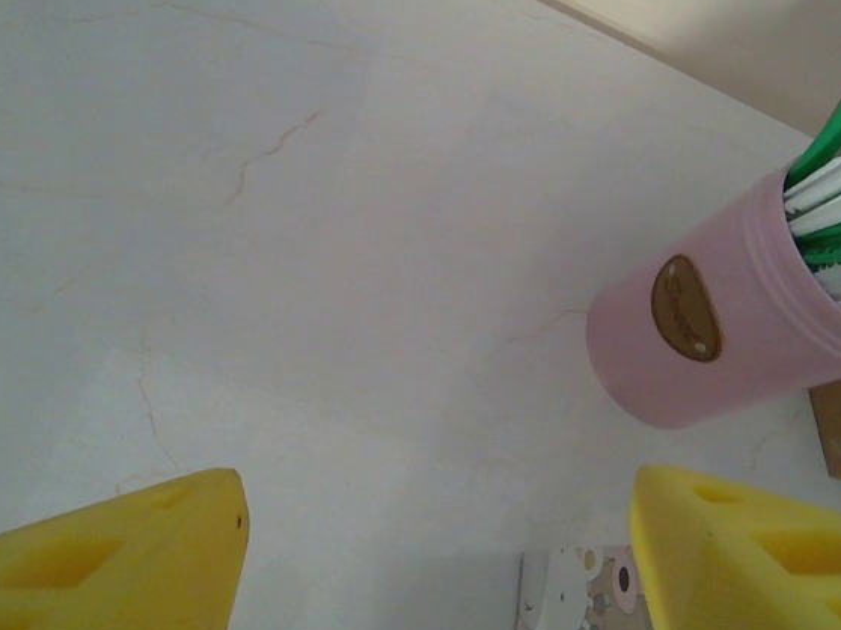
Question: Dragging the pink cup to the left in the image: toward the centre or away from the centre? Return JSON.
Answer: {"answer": "toward the centre"}

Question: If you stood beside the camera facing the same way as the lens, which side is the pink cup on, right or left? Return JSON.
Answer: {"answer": "right"}

